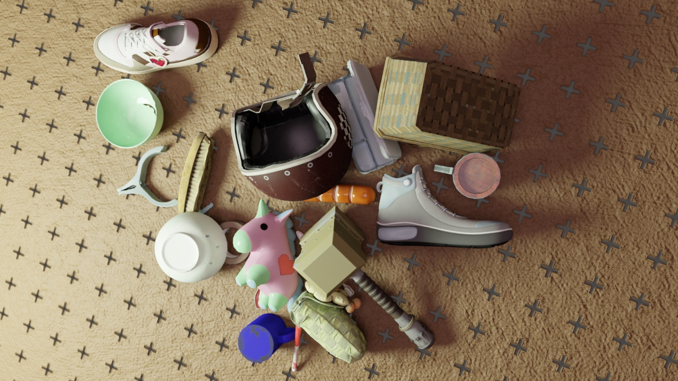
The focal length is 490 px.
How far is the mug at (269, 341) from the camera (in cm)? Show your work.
Opposite edges: (241, 354), (284, 321)
Real span across the view ≈ 11.3 cm
Span in pixels = √((284 − 241)² + (354 − 321)²) = 54 px
Depth = focal length × real span ÷ span in pixels = 490 × 11.3 ÷ 54 = 102.5 cm
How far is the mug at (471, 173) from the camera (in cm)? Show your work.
Opposite edges: (434, 170), (500, 171)
Real span across the view ≈ 12.4 cm
Span in pixels = √((500 − 434)² + (171 − 170)²) = 66 px
Depth = focal length × real span ÷ span in pixels = 490 × 12.4 ÷ 66 = 92.1 cm
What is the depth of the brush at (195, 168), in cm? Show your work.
Opposite edges: (205, 133), (187, 212)
Real span across the view ≈ 17.8 cm
Span in pixels = √((205 − 187)² + (212 − 133)²) = 81 px
Depth = focal length × real span ÷ span in pixels = 490 × 17.8 ÷ 81 = 107.7 cm
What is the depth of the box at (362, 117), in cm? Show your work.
Opposite edges: (349, 60), (390, 165)
Real span across the view ≈ 22.5 cm
Span in pixels = √((390 − 349)² + (165 − 60)²) = 113 px
Depth = focal length × real span ÷ span in pixels = 490 × 22.5 ÷ 113 = 97.6 cm
